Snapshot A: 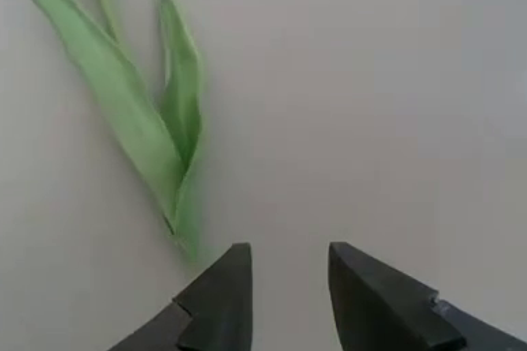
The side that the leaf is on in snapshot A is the left.
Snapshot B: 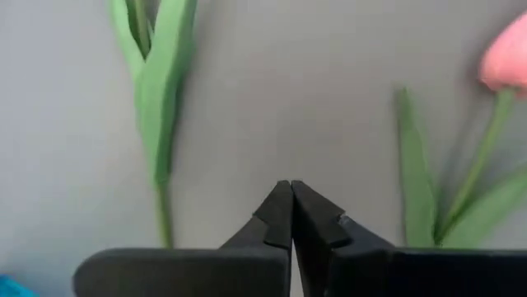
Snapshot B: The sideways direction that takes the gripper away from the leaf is left.
